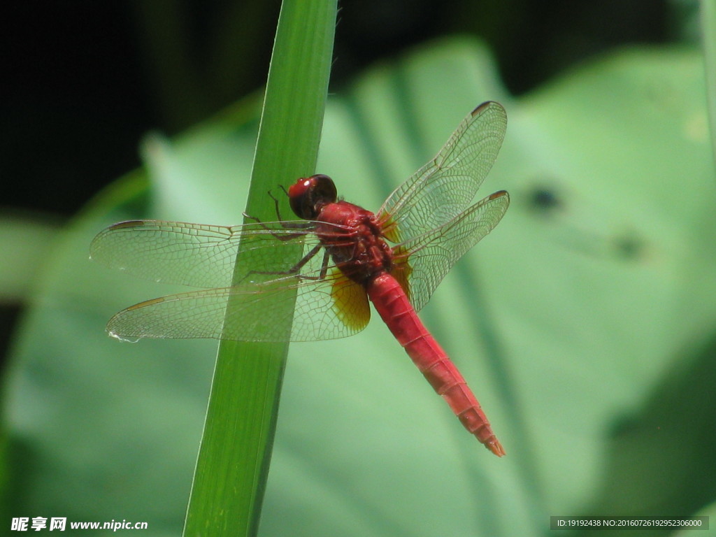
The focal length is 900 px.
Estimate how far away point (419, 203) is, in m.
0.107
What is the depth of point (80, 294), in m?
0.125
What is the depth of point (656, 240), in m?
0.133
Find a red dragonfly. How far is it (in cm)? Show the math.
Location: (326, 262)
Endpoints: (111, 319), (498, 222)
Apparent span = sqrt((498 - 111)**2 + (319 - 222)**2) = 399 px
Actual span ~ 4.5 cm
Depth = focal length * actual span / apparent span = 900 * 4.5 / 399 = 10.2 cm
